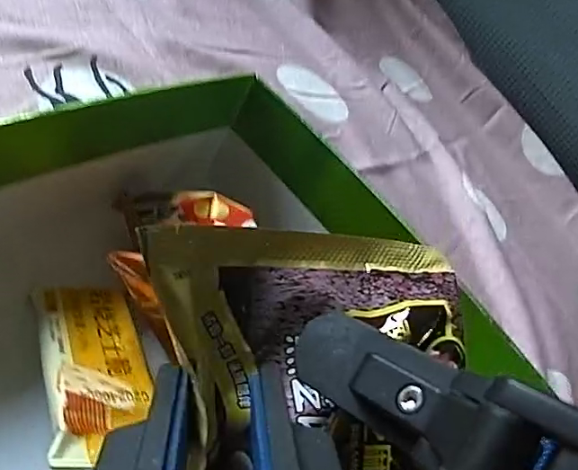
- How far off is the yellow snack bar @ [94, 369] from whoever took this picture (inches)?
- Approximately 6.9 inches.
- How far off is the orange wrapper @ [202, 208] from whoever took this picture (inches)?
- Approximately 8.7 inches.
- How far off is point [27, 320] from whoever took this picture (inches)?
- Approximately 8.0 inches.
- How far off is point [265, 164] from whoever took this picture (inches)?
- Approximately 10.9 inches.
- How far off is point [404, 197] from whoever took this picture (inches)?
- Approximately 16.2 inches.
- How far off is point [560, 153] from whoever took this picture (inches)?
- Approximately 23.4 inches.
